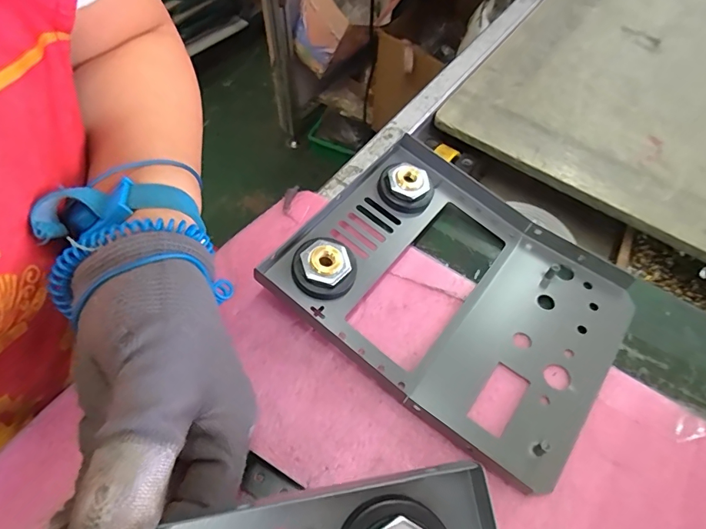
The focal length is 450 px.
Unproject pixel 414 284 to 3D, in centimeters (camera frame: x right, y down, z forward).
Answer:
(3.9, 1.2, 28.5)

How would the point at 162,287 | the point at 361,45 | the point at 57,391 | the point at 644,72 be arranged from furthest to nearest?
1. the point at 361,45
2. the point at 644,72
3. the point at 57,391
4. the point at 162,287

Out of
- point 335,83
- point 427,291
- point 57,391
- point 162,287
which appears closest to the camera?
point 162,287

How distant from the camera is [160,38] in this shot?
11.83 inches

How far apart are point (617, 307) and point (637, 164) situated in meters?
0.154

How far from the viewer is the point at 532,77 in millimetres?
429

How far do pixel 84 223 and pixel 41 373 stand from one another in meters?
0.075

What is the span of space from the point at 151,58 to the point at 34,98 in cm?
10.9

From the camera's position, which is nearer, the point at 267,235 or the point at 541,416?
the point at 541,416

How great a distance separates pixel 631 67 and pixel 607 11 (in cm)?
10.6

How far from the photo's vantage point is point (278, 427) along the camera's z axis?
238 mm

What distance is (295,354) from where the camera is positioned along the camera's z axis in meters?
0.257

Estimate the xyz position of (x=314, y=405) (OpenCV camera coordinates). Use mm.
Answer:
(-21, 77, 246)

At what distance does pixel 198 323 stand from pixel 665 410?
24.9 cm

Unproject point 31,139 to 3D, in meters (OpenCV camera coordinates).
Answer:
(-0.138, -0.054, 0.194)

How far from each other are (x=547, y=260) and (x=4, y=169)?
1.005ft

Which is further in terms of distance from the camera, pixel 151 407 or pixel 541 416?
pixel 541 416

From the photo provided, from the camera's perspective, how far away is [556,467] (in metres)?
0.230

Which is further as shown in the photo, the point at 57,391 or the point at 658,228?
the point at 658,228

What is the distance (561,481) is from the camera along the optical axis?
0.227 meters

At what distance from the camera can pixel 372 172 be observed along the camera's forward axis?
0.311m

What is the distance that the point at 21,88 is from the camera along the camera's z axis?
18.8cm

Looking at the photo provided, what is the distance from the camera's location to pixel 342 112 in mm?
1311
